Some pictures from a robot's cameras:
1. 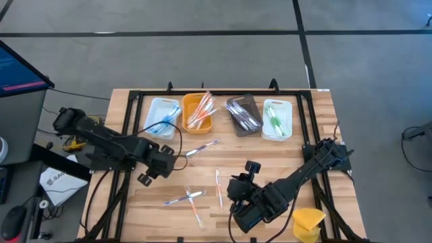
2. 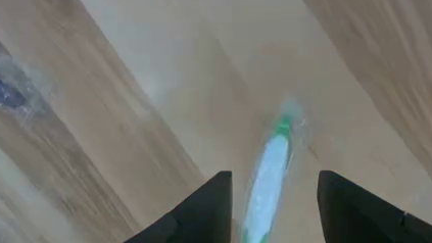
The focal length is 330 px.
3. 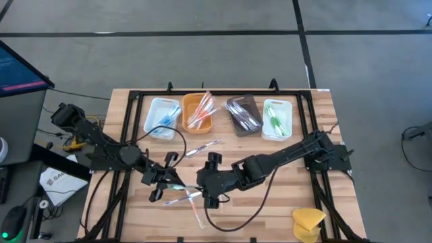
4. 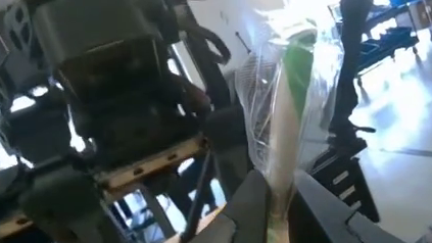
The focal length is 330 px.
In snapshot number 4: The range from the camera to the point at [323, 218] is 71 mm.
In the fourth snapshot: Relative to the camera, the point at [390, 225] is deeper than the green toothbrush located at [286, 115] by 1691 mm.
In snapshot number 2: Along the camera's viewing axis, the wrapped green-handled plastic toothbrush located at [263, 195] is 166 mm out.
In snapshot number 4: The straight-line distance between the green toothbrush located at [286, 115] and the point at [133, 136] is 119 mm.
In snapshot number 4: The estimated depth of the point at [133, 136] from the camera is 184 mm.
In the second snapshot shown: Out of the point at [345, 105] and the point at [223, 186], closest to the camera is the point at [223, 186].
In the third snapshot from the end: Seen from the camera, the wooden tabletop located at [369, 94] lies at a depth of 158 mm.
